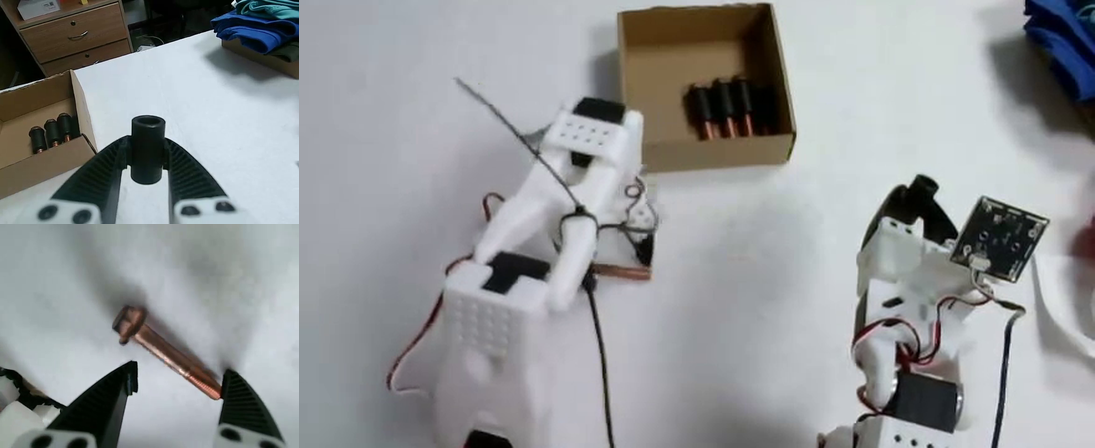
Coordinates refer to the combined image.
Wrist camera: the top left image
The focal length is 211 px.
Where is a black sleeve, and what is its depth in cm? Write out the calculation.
Location: (148, 140)
Opposite edges: (146, 184), (149, 115)
Size in the image = sqrt((149 - 146)**2 + (184 - 115)**2) = 69 px
Physical size ~ 4.3 cm
Distance = focal length * physical size / size in the image = 211 * 4.3 / 69 = 13.1 cm
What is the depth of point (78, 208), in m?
0.074
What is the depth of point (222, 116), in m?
0.282
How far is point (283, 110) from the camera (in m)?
0.272
